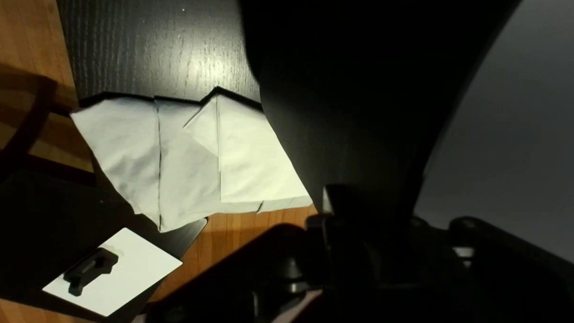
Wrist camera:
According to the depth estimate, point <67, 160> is 121.2 cm from the camera.
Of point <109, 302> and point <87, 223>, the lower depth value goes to point <87, 223>.
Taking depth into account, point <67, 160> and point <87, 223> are 47.6 cm apart.
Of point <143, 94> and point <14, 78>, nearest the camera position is point <143, 94>.
